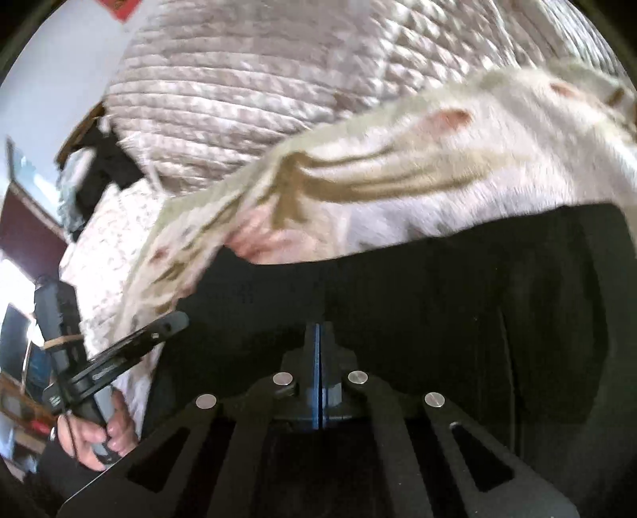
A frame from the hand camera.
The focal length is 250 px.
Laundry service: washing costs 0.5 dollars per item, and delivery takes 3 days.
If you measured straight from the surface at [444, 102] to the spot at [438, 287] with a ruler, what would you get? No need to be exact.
243 millimeters
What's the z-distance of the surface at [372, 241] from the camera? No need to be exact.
167 millimeters
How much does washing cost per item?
Washing costs 0.5 dollars per item.
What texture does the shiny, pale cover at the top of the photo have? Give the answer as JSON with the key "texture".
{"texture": "quilted"}
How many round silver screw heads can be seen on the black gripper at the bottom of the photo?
Four screw heads
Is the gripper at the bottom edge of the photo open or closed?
The gripper is closed.
